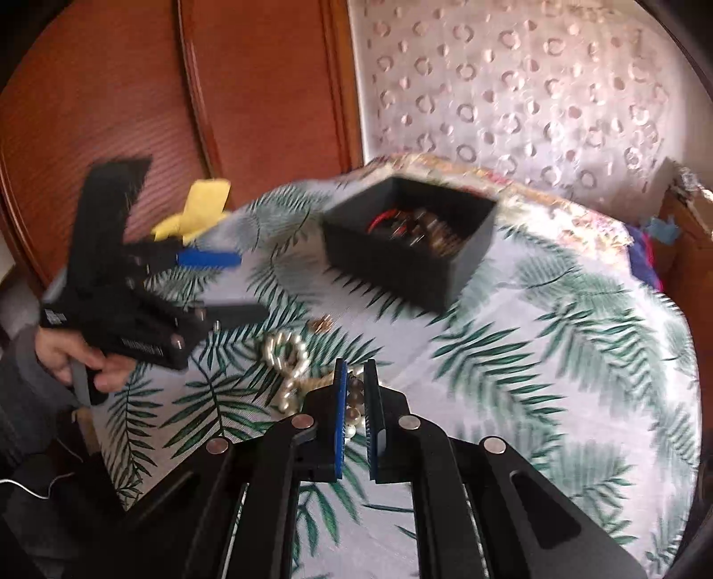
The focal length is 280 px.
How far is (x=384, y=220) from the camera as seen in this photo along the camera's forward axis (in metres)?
0.30

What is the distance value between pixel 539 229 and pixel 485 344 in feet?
2.94

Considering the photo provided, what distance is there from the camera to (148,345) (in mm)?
116

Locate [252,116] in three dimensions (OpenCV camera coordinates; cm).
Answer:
(-38.2, -68.5, 79.7)

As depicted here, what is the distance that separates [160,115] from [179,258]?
0.79m

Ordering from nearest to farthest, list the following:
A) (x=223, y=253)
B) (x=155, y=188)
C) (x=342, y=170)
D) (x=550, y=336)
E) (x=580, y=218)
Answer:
(x=550, y=336), (x=223, y=253), (x=155, y=188), (x=580, y=218), (x=342, y=170)

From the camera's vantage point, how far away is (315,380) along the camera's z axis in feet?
0.59

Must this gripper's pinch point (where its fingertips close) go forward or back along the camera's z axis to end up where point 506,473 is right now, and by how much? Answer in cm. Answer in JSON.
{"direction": "back", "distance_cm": 8.2}

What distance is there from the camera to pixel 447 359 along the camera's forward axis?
0.600 feet

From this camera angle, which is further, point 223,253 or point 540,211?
point 540,211

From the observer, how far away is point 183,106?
591mm

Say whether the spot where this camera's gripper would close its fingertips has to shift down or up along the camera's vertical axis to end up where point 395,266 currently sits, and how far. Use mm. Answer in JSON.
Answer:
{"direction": "up", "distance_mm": 63}

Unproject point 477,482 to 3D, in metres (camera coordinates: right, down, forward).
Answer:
(0.031, 0.046, 0.053)

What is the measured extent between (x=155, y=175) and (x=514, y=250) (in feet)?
3.13

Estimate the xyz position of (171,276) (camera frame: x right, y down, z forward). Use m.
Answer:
(-0.246, -0.032, 0.307)

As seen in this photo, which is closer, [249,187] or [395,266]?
[395,266]

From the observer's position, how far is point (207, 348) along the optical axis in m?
0.21

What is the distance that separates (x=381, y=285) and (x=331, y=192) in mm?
255

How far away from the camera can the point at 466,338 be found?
0.634ft

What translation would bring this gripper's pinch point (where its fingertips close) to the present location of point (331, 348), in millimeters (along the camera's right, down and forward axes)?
(-18, 0, 73)

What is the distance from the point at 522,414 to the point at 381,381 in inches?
3.93

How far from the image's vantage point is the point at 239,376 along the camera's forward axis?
0.19m

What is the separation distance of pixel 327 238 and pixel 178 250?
0.448 ft

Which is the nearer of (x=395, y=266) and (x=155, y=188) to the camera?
(x=395, y=266)

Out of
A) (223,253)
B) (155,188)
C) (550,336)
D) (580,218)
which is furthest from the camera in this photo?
(580,218)

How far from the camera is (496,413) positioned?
5.83 inches

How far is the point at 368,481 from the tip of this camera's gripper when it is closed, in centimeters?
6.6
